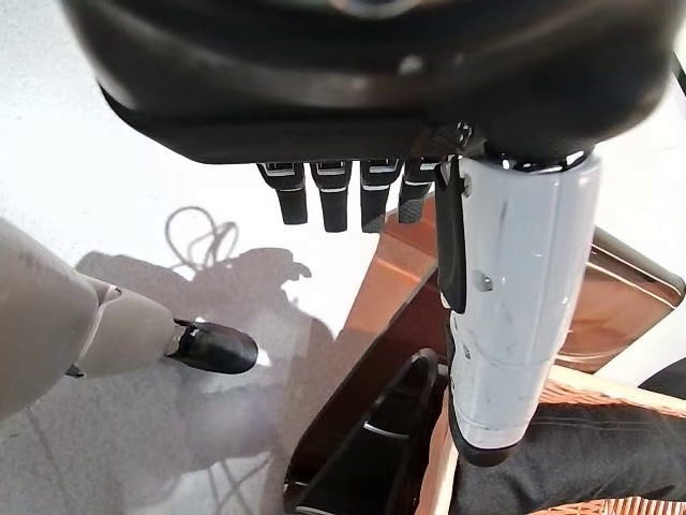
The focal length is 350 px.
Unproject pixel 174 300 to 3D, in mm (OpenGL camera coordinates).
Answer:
(-262, -72, -512)

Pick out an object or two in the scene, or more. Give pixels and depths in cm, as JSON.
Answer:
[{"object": "black garment", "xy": [580, 461], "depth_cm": 22.5}]

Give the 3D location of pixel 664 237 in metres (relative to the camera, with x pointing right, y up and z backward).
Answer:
(1.001, 0.047, -1.108)

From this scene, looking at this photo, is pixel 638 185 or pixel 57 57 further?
pixel 638 185

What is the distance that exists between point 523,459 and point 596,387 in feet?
0.270

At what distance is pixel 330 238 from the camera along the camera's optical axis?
62.1 cm

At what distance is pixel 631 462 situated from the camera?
0.767 feet

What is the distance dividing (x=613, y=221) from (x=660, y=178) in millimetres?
350

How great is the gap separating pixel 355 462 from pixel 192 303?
32.0 centimetres

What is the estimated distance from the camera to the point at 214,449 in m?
0.485

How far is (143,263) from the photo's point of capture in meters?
0.510

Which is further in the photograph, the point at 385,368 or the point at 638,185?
the point at 638,185

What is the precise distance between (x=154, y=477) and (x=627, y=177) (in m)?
1.446

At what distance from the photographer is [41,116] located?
0.513 meters

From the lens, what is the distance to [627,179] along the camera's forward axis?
1126 mm

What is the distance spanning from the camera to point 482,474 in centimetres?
20.4

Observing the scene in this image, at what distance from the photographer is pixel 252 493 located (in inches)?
19.11
